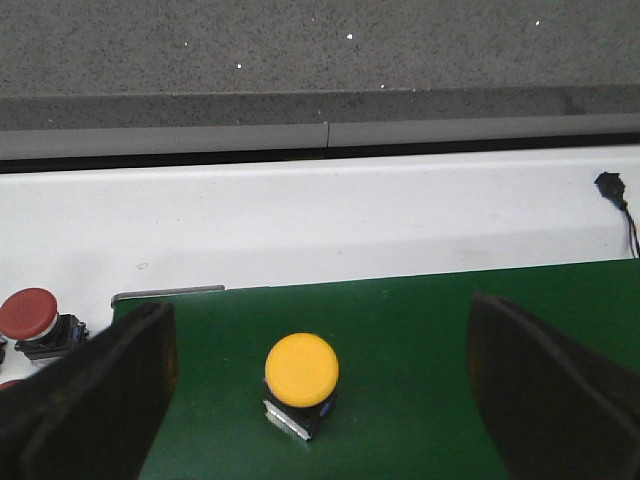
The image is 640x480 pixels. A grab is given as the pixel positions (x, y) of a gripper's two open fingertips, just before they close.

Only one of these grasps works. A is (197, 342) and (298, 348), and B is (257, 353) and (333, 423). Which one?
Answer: B

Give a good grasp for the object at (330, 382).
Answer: [[248, 377], [352, 388]]

